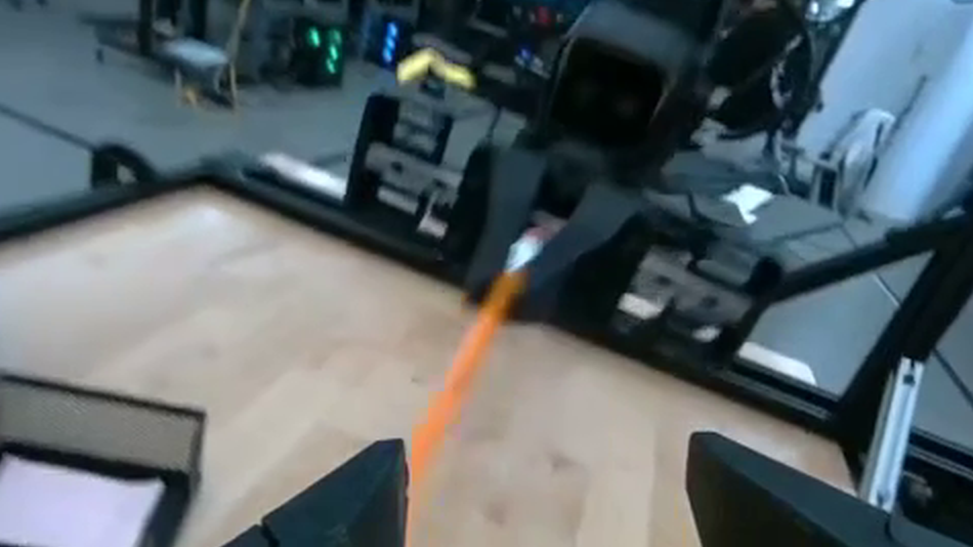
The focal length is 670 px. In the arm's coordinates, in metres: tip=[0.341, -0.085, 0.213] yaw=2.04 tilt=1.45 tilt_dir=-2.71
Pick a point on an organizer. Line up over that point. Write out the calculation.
Organizer: pixel (19, 511)
Going straight down, the gripper lands: below the image
Offset right in the image ≈ -0.172 m
Offset up in the image ≈ 0.153 m
Image right, in the arm's axes = (cos(yaw), sin(yaw)) = (cos(2.04), sin(2.04)) = (-0.452, 0.892)
Image up, in the arm's axes = (-sin(yaw), cos(yaw)) = (-0.892, -0.452)
Move = offset right × image right + offset up × image up = -0.172 × (-0.452, 0.892) + 0.153 × (-0.892, -0.452) = (-0.059, -0.223) m
Target = tip + move = (0.341, -0.085) + (-0.059, -0.223) = (0.282, -0.308) m
Distance to move = √((-0.059)² + (-0.223)²) = 0.231 m
Lined up before the move (within 0.02 m)? 0.231 ≥ 0.02, so no
